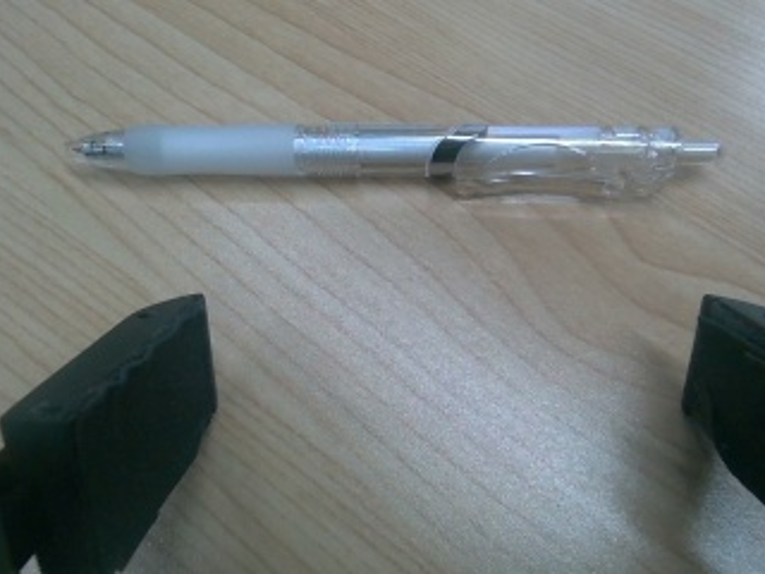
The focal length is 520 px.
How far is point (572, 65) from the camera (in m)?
0.140
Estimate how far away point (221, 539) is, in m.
0.089
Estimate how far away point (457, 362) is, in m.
0.103
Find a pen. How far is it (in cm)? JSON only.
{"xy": [603, 161], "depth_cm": 11.6}
